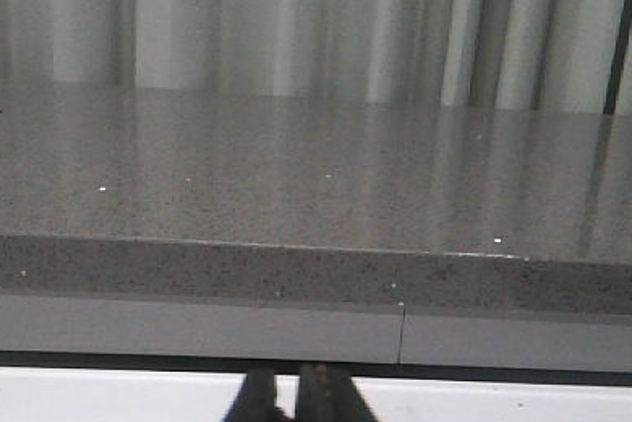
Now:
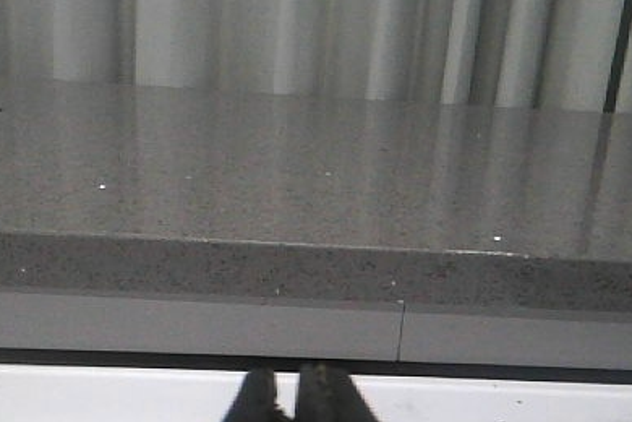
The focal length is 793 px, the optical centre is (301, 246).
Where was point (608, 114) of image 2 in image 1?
[608, 116]
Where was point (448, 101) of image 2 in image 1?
[447, 103]
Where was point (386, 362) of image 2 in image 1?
[387, 365]
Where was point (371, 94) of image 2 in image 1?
[371, 96]
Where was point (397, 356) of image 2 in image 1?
[398, 358]
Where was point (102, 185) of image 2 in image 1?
[103, 187]
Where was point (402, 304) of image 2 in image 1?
[403, 306]
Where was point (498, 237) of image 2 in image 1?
[498, 240]
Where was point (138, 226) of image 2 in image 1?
[139, 228]
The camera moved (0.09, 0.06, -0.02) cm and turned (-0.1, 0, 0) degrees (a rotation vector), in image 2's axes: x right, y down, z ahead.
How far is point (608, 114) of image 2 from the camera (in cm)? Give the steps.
In image 1: (608, 116)
Lens distortion: small
Corrected for the turn = (608, 116) rotated by (0.1, 0, 0) degrees = (608, 115)
Disparity in y = 115 − 114 = 1 px, too small to triangulate
Estimated depth ≈ 111.9 cm
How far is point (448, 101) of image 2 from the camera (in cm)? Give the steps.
In image 1: (447, 103)
Lens distortion: small
Corrected for the turn = (447, 103) rotated by (0.1, 0, 0) degrees = (447, 102)
Disparity in x = 447 − 448 = -1 px, too small to triangulate
Estimated depth ≈ 110.0 cm
